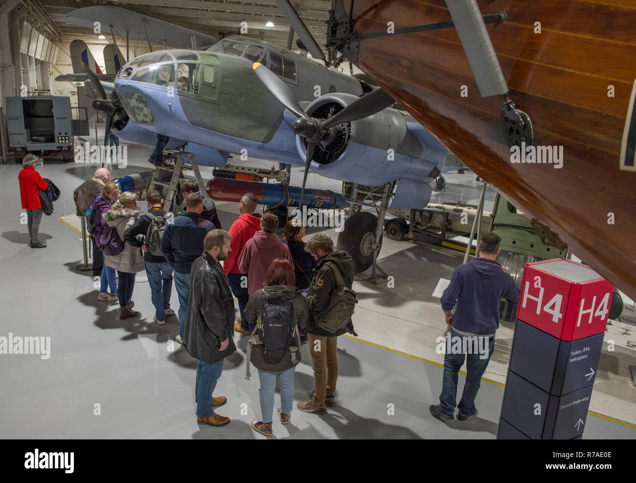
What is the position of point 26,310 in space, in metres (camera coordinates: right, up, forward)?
(-4.38, -1.04, 6.39)

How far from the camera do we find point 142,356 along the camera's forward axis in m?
5.45

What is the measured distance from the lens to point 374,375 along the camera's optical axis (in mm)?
5301

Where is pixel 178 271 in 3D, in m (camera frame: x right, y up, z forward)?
(-1.70, -0.36, 5.21)

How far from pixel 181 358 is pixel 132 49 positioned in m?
39.8

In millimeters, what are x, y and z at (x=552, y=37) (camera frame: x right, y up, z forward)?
(912, 793, 1662)

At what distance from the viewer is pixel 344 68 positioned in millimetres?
30141

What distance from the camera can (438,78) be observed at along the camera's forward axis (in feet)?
6.97

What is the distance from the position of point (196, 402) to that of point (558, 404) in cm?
346

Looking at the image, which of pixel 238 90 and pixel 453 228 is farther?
pixel 453 228

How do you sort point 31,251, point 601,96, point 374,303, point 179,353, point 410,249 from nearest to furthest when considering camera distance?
point 601,96 < point 179,353 < point 374,303 < point 31,251 < point 410,249

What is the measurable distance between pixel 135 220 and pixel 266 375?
3.17 m

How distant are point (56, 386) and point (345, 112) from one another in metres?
4.57

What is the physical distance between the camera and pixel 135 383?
489 cm

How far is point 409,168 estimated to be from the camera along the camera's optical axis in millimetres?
7977

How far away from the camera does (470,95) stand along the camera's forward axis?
6.50 feet

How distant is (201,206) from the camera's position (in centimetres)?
530

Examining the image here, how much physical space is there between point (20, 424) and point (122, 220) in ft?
9.29

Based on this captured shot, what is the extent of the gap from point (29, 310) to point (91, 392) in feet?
8.50

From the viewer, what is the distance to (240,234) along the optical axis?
228 inches

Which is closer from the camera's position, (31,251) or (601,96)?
(601,96)

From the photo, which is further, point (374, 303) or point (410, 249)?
point (410, 249)

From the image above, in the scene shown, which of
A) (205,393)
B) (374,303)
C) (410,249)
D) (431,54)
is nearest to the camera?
(431,54)
